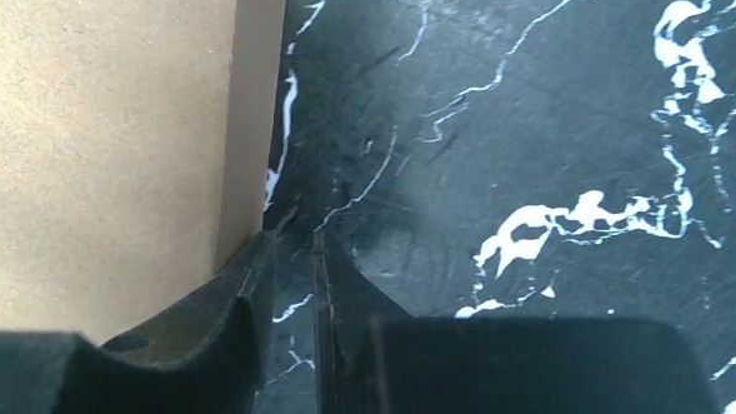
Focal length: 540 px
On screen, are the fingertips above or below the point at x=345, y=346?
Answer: In the image, the fingertips are above the point at x=345, y=346.
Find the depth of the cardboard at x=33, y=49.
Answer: I'd say 13.5 centimetres.
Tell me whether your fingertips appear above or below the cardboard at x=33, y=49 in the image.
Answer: In the image, the fingertips are below the cardboard at x=33, y=49.
